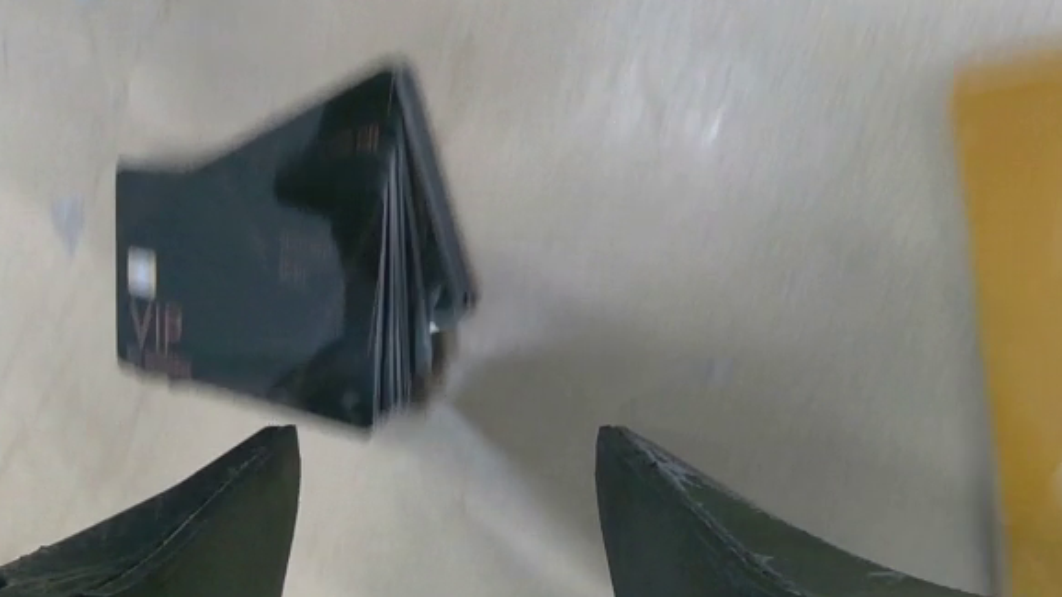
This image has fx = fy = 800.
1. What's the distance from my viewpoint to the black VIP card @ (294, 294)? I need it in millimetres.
about 176 mm
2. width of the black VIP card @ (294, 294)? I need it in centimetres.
about 6 cm
